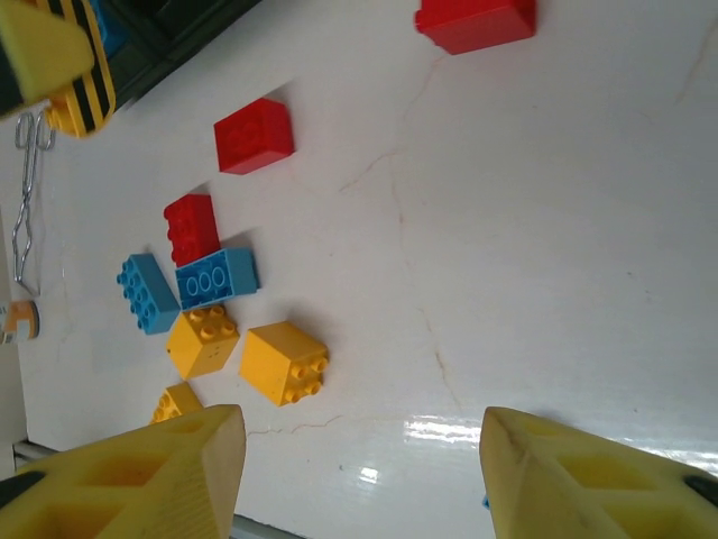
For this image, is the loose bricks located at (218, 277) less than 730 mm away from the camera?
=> Yep.
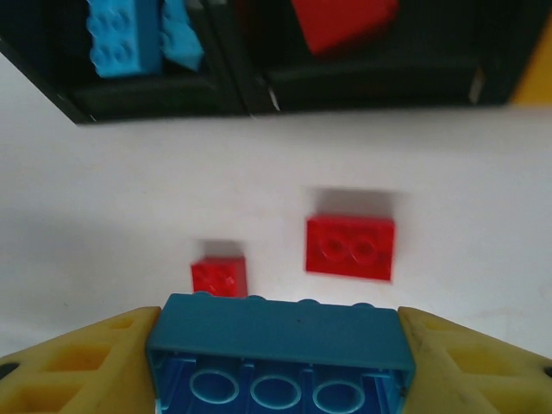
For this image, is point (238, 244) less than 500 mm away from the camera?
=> Yep.
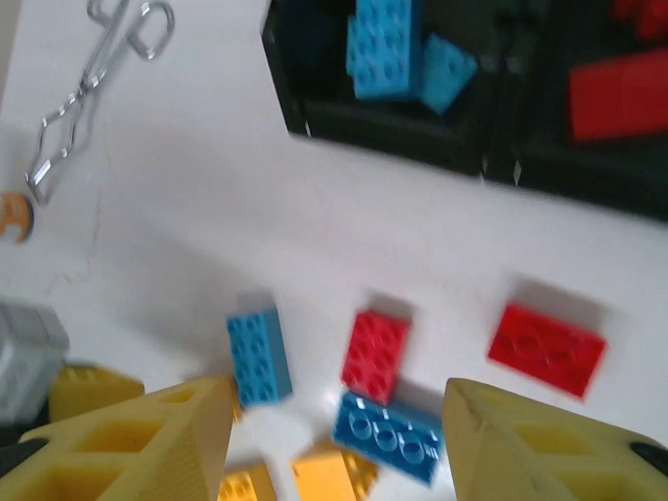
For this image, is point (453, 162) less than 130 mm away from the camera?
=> Nope.
